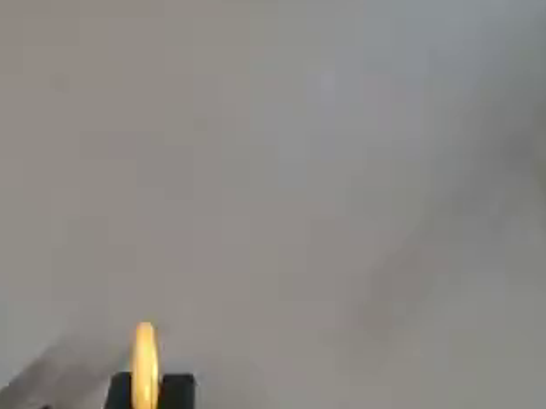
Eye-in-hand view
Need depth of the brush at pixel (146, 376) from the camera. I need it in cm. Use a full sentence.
The distance between the lens and the brush at pixel (146, 376) is 14.3 cm.
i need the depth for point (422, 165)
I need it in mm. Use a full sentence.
In camera coordinates, point (422, 165) has a depth of 426 mm.
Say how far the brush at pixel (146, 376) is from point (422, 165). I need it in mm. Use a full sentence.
From the brush at pixel (146, 376) to point (422, 165) it is 312 mm.
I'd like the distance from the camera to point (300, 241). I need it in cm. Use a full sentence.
Point (300, 241) lies at roughly 42.3 cm from the camera.
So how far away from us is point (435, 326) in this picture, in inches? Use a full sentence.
The camera sees point (435, 326) at a depth of 16.6 in.
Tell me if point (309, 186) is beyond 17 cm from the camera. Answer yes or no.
yes
